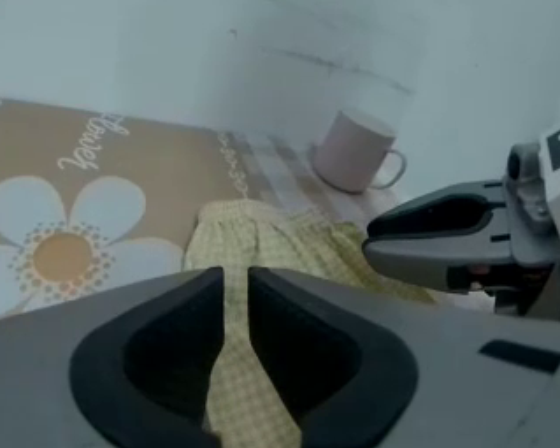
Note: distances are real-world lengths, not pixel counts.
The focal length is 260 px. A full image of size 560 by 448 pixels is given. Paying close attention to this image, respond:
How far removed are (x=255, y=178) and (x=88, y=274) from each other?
19.8cm

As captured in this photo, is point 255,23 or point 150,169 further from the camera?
point 255,23

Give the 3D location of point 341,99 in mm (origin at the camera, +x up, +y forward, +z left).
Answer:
(192, 389, -104)

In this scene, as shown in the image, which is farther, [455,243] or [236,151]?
[236,151]

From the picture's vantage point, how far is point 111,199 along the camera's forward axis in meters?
0.196

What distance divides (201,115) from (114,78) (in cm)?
12.6

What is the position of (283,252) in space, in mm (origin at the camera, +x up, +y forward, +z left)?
(-24, 233, -3)

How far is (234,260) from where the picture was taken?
0.207m

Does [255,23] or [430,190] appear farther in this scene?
[430,190]

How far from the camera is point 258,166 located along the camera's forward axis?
322mm

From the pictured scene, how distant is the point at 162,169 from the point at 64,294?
0.154 metres

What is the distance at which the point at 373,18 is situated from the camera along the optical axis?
30.7 centimetres

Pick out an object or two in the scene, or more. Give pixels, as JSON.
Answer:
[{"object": "cloth", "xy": [248, 399]}]

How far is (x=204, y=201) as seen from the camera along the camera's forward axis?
0.794 feet

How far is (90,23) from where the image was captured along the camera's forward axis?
19.2 centimetres

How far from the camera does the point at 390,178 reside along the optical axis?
446 millimetres

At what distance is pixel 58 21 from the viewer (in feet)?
0.572

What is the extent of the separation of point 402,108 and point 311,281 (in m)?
0.465
